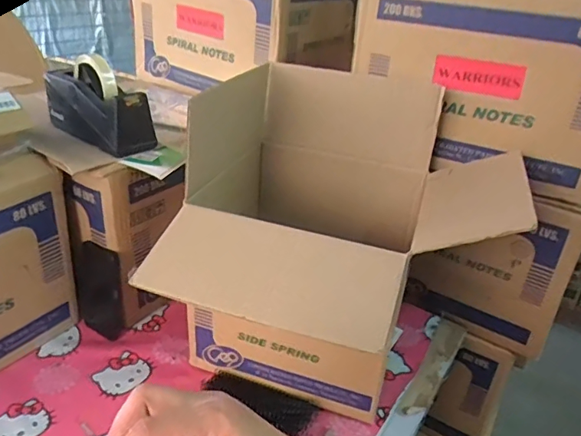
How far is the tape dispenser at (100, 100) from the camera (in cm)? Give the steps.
Edge pixels: (47, 105), (149, 105)
Actual span ~ 16.3 cm
Span in pixels = 149 - 47 = 102 px
Focal length ~ 500 px
Depth = focal length * actual span / span in pixels = 500 * 16.3 / 102 = 79.9 cm
